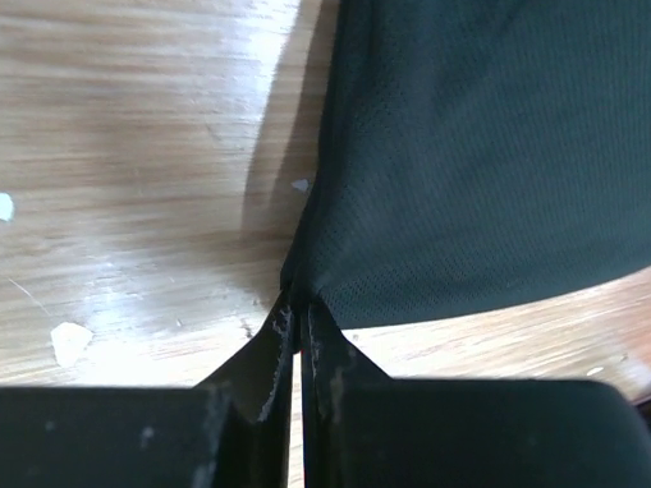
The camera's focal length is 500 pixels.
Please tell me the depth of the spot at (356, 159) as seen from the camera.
Approx. 12.2 centimeters
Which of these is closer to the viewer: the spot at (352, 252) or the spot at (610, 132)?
The spot at (352, 252)
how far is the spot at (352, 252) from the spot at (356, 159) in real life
Approx. 2.9 centimeters
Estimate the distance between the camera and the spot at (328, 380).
Approx. 8.4 centimeters
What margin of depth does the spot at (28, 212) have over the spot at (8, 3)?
Approx. 2.3 centimeters
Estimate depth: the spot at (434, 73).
Approx. 11.8 centimeters
